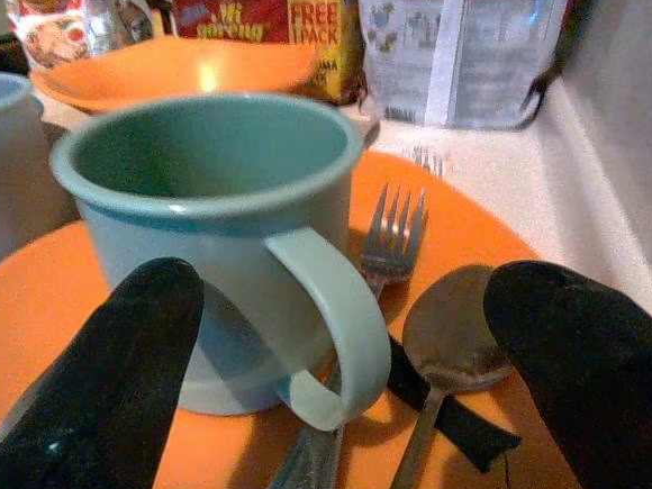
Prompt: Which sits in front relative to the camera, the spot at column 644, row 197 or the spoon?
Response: spoon

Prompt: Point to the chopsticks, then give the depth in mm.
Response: Chopsticks not visible

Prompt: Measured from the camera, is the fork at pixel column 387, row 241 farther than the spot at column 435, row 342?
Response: Yes

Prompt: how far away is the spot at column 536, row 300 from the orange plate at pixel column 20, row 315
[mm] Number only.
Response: 175

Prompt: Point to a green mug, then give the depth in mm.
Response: column 217, row 236, 100 mm

